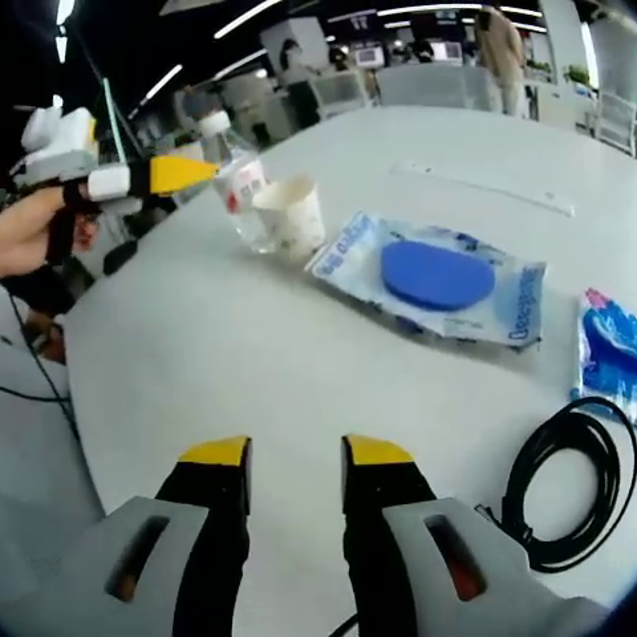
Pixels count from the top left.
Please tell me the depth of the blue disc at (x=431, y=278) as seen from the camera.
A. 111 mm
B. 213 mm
B.
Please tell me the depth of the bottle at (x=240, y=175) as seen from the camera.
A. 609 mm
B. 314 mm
B.
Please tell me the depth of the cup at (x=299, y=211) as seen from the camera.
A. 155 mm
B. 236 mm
B.
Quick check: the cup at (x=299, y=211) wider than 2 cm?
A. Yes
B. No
A.
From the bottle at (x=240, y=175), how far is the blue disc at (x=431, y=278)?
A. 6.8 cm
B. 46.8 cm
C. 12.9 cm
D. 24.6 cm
D.
